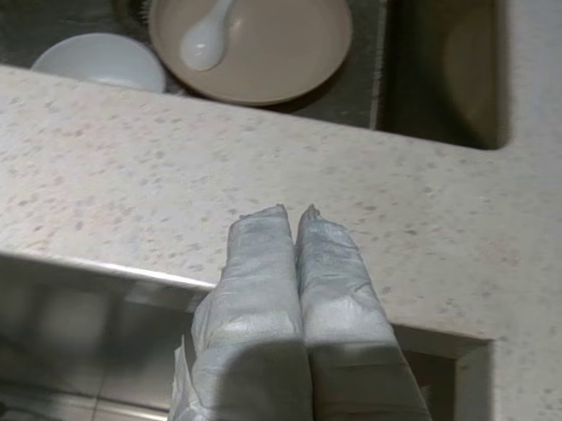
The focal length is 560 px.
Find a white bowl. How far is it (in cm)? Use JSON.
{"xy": [95, 57], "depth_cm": 53.5}
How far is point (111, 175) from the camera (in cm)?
27.5
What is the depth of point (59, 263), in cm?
25.9
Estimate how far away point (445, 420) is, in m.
0.277
